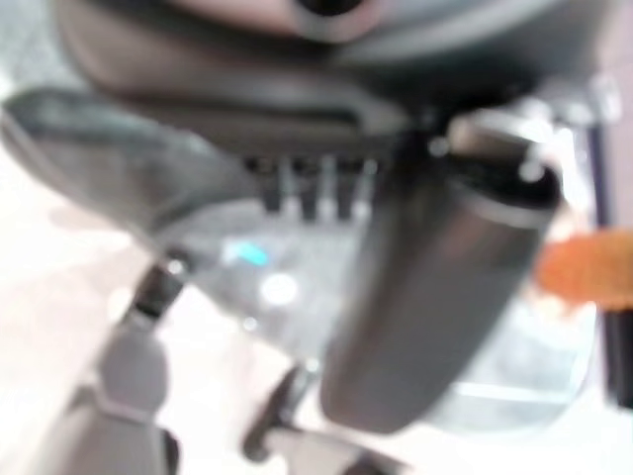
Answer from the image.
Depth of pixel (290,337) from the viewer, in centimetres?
56.5 cm
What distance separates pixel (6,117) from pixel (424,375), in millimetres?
237 mm
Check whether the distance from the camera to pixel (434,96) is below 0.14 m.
Yep
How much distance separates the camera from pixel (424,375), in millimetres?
60 mm
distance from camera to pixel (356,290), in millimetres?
61 mm
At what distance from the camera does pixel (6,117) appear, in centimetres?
15.7 cm
